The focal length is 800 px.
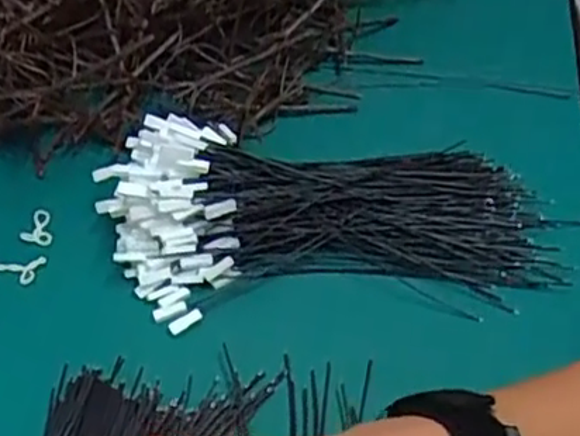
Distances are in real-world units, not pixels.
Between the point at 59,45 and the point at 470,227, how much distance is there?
1.013 ft

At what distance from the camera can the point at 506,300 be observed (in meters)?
0.477

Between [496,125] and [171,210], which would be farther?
[496,125]

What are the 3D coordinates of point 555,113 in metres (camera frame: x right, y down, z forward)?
(0.224, -0.088, 0.668)

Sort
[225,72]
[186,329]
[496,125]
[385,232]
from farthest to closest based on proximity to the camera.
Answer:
[496,125] > [225,72] > [385,232] > [186,329]

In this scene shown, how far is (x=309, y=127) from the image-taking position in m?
0.628

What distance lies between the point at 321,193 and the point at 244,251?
6.1cm

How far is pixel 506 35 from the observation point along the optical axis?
2.953ft

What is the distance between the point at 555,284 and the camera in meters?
0.486

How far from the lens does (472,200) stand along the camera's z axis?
525mm

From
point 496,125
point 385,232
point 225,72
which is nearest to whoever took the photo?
point 385,232

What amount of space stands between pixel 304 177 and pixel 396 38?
369 millimetres

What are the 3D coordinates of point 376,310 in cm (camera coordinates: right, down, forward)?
(5.2, 5.5, 47.6)

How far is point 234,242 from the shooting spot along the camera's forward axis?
1.616 feet

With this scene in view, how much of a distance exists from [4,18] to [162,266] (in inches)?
8.24

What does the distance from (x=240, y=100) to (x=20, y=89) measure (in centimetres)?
15.3

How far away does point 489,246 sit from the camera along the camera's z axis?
0.506 metres

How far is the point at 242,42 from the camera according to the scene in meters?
0.643

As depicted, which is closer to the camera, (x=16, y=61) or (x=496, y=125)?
(x=16, y=61)

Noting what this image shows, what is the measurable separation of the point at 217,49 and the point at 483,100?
0.716 feet

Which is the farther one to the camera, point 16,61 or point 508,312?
point 16,61

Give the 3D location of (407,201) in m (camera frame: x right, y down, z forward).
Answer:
(0.076, -0.010, 0.512)

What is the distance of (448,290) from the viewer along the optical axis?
0.484m
